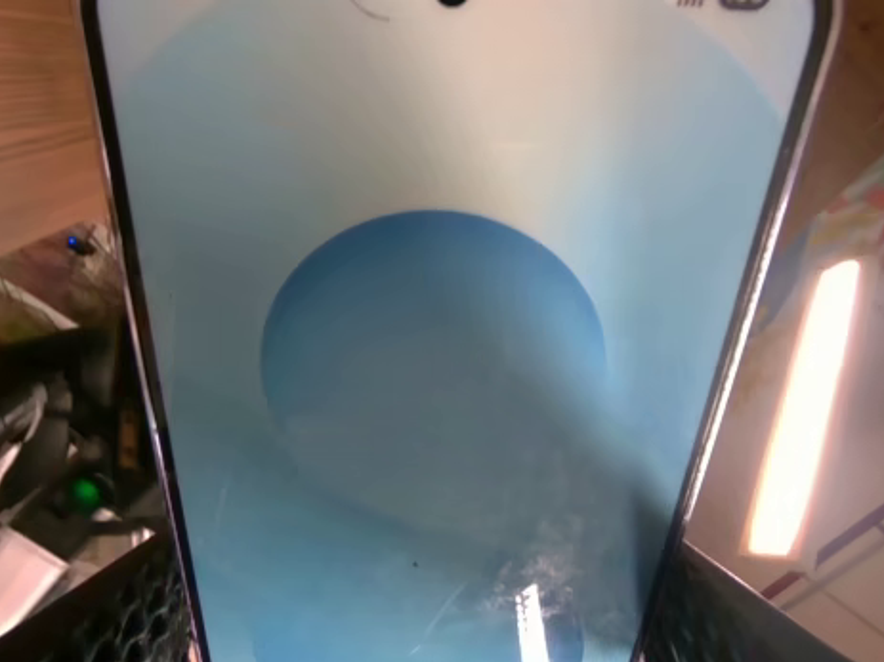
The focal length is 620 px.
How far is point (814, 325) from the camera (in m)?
1.84
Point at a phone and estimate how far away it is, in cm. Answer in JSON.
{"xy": [451, 189], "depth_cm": 6.6}
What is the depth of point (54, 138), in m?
0.58
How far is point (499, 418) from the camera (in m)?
0.08
